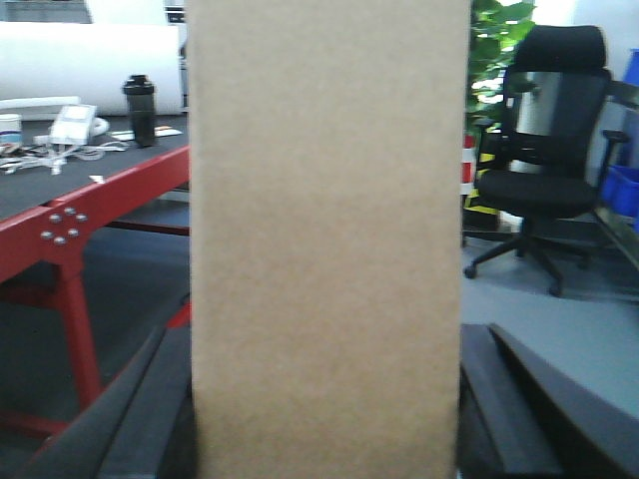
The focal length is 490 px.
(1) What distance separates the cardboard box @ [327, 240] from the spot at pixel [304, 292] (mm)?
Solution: about 10mm
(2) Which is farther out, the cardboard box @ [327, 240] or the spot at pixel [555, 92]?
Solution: the spot at pixel [555, 92]
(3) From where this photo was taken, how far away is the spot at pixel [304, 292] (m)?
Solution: about 0.086m
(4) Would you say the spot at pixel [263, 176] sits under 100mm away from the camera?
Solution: yes
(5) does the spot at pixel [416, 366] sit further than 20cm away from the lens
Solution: no
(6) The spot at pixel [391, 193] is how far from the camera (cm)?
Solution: about 8.4cm
